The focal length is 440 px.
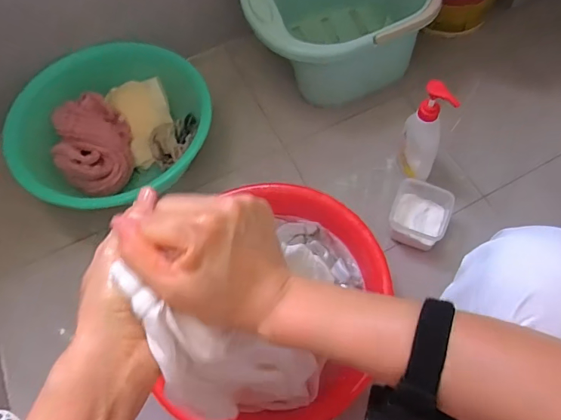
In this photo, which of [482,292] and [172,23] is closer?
[482,292]

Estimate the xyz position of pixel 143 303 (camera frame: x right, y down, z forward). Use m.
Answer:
(-0.084, 0.059, 0.296)

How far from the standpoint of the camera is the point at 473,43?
972 mm

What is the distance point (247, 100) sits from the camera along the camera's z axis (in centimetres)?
95.7

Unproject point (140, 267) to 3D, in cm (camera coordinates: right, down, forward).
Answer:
(-8.7, 3.6, 29.8)

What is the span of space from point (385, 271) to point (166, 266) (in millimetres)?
446

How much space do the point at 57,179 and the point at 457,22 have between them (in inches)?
35.34

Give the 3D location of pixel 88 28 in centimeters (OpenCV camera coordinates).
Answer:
(-38.1, -37.1, 94.5)

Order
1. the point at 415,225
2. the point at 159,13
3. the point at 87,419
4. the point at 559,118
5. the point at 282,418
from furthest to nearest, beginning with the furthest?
the point at 159,13 → the point at 559,118 → the point at 415,225 → the point at 282,418 → the point at 87,419

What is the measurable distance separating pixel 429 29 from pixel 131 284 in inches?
37.64

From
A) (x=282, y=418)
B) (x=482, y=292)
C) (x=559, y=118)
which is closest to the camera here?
(x=482, y=292)

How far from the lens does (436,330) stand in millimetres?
265

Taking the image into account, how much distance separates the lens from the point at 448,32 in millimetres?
985

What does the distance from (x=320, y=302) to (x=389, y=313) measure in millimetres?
49

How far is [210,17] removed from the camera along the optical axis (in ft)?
3.313

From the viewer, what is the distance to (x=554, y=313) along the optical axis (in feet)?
0.931

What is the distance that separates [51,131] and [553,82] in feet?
3.482

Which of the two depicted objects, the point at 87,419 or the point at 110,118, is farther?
the point at 110,118

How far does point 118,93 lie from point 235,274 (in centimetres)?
77.3

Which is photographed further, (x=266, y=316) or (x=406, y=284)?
(x=406, y=284)

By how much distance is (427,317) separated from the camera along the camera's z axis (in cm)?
27.3

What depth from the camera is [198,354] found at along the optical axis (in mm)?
316

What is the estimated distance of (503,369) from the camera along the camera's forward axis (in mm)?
241
